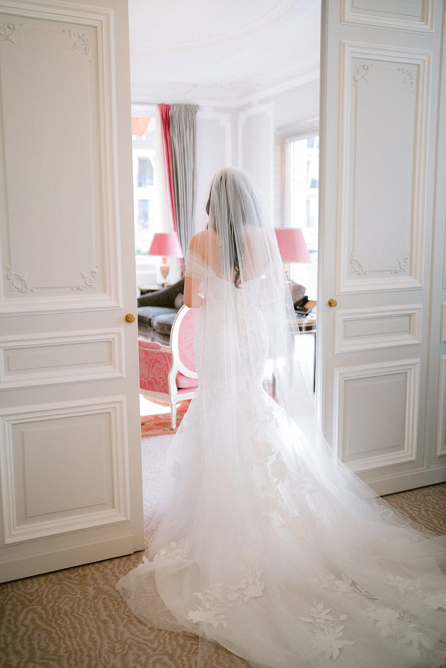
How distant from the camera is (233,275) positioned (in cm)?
248

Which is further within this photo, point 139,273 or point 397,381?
point 139,273

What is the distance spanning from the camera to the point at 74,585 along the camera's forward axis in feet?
7.83

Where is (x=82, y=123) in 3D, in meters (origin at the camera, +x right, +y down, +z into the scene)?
(-0.59, -0.89, 2.35)

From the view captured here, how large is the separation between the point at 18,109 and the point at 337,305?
1.77 metres

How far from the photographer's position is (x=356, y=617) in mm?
1992

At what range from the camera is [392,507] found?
303 cm

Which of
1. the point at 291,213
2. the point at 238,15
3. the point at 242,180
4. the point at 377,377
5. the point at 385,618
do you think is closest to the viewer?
the point at 385,618

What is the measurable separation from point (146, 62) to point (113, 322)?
14.9ft

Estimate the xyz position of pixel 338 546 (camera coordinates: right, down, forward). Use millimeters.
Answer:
(473, 875, 2287)

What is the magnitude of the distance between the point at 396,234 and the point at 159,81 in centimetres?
487

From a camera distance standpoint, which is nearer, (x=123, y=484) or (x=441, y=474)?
(x=123, y=484)

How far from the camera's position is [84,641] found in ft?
6.65

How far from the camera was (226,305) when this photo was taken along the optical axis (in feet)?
8.09

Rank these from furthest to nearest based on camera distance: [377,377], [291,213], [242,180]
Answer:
[291,213] → [377,377] → [242,180]

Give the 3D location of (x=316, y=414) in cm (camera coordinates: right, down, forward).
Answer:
(43, 37, 258)

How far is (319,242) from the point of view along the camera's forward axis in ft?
9.49

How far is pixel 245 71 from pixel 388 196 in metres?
3.87

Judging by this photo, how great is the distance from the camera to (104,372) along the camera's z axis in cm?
251

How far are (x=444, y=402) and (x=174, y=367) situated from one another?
1.90 metres

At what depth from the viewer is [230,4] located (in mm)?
4289

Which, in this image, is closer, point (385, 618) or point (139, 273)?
point (385, 618)

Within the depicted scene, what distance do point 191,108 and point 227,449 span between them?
607cm
